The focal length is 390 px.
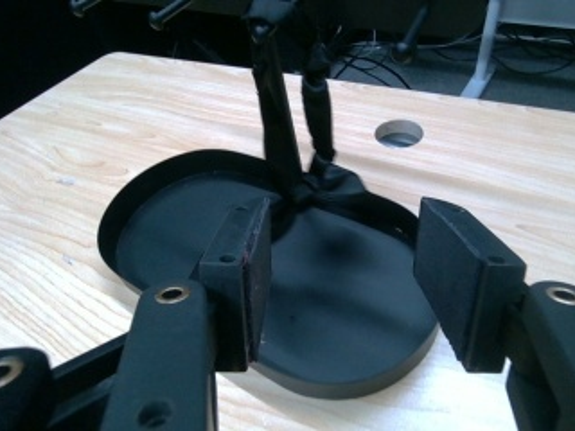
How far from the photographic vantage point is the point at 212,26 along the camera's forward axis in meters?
1.626

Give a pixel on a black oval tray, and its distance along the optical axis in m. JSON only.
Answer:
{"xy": [155, 223], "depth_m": 0.373}

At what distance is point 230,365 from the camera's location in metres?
0.078

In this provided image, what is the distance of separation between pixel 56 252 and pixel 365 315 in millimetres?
290

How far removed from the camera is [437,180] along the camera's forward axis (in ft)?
1.141

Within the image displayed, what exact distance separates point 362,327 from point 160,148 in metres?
0.322

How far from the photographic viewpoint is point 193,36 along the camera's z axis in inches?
62.61

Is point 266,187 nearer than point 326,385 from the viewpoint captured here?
No

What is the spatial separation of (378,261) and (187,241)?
16.6cm

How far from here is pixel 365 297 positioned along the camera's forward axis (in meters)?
0.278

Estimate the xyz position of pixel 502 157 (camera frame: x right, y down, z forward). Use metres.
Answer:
(0.201, -0.055, 0.352)

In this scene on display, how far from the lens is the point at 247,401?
0.815 ft

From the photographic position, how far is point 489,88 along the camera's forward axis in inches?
59.57

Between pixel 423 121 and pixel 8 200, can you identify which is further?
pixel 8 200

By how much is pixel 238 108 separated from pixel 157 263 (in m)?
0.241

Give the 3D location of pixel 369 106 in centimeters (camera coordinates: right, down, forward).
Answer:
(9.5, -12.6, 44.6)

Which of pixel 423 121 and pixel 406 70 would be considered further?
pixel 406 70

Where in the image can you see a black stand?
(279,99)

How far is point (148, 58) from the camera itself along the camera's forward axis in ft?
2.133
